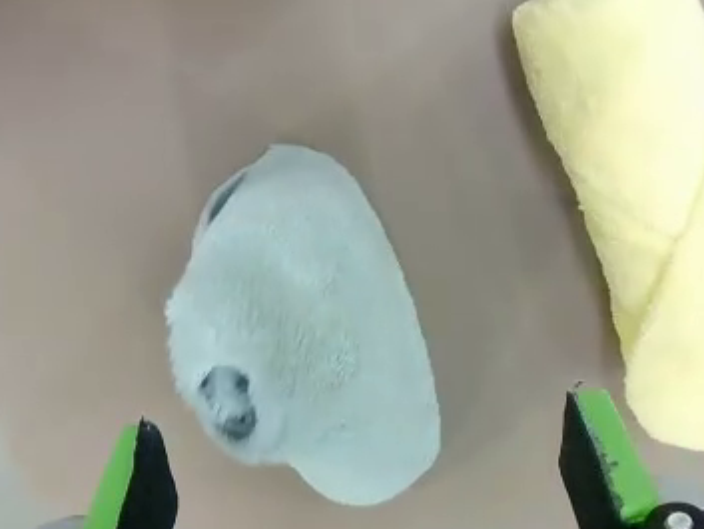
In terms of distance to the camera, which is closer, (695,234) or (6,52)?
(695,234)

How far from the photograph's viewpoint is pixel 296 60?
1.047 ft

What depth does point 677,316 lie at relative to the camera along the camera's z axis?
287mm

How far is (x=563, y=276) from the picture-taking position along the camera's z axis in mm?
354

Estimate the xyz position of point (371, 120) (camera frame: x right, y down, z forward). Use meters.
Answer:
(0.010, -0.066, 0.328)

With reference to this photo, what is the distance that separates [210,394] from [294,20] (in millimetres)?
212

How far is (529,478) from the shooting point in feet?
1.296

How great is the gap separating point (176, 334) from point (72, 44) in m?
0.218

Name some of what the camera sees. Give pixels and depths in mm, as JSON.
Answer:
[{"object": "upright pale green triangle towel", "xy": [302, 334], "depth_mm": 184}]

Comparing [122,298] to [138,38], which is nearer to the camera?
[138,38]

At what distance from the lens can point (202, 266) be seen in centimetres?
18.0

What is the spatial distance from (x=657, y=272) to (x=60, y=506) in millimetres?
360

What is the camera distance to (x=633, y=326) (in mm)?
311

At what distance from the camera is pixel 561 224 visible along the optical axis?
345 mm

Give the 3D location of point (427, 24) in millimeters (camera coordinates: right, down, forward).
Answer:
(35, -107, 314)

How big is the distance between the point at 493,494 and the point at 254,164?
0.229 meters

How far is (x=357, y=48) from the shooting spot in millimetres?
317

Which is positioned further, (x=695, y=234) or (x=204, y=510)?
(x=204, y=510)
